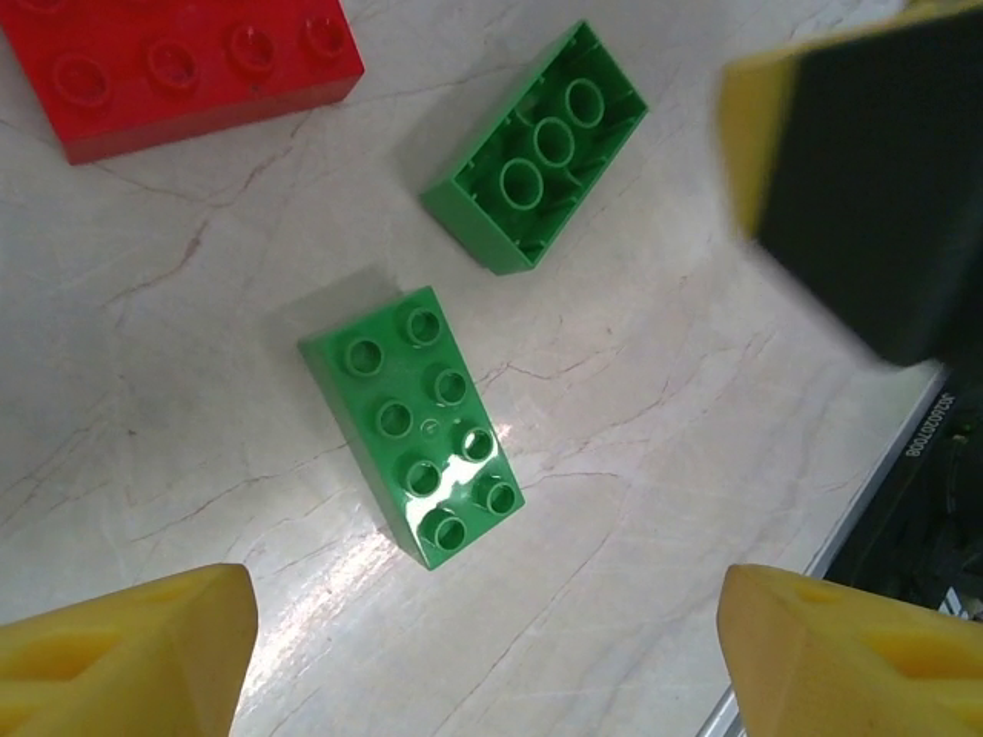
the green lego @ x=390, y=372 horizontal offset from tool tip:
22 millimetres left
depth reading for the green lego @ x=390, y=372:
141 millimetres
